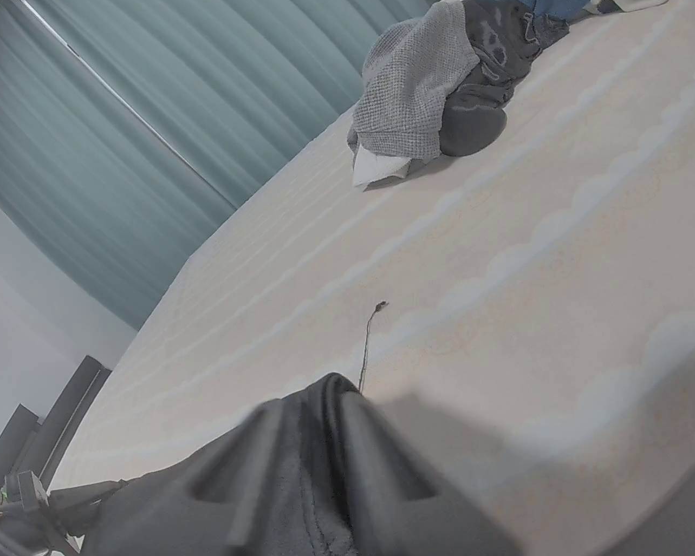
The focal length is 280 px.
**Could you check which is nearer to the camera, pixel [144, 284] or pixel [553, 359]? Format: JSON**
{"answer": "pixel [553, 359]"}

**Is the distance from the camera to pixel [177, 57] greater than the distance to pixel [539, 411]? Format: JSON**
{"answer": true}

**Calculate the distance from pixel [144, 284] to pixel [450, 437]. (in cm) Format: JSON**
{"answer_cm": 229.1}

